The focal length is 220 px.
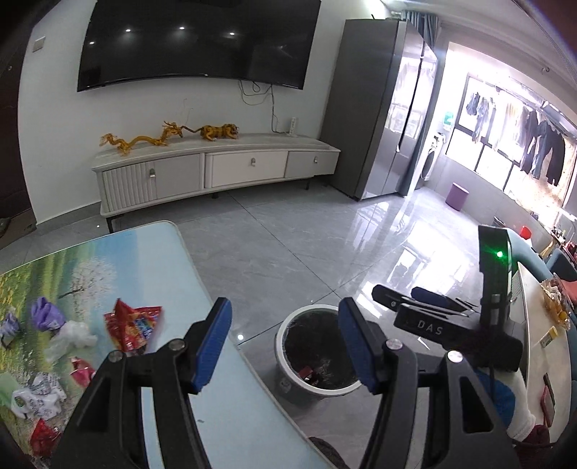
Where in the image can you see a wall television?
(198, 40)

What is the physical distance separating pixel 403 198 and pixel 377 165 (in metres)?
0.89

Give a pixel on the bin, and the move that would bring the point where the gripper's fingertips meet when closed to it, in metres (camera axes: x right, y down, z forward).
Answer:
[285, 364], offset (0.000, 0.224, 0.290)

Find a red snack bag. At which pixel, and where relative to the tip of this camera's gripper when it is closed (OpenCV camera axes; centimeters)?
[135, 327], offset (-17.6, 6.4, 7.3)

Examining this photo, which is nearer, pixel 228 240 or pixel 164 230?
pixel 164 230

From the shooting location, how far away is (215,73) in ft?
3.33

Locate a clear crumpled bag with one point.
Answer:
[70,339]

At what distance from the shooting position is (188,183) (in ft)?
3.78

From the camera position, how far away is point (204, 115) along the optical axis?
1201 mm

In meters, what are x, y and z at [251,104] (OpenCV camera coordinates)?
(-0.249, -1.003, 1.359)

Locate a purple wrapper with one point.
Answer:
[45,312]

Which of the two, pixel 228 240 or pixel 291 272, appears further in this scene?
pixel 228 240

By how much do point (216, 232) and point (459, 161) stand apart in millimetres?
3911

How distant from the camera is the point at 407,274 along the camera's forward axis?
120.8cm

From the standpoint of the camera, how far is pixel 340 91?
1589 mm

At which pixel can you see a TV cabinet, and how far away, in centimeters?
(216, 168), 122.0 centimeters

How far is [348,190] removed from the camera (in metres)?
1.89

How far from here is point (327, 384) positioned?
0.57 m

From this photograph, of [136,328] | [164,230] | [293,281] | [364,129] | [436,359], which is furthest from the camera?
[364,129]

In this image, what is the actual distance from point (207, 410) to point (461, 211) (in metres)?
4.06

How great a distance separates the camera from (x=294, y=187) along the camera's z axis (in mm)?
1830

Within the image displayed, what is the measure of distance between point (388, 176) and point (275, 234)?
1.42 m

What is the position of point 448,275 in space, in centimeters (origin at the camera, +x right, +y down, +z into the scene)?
(118.8, 23.8, 128.0)
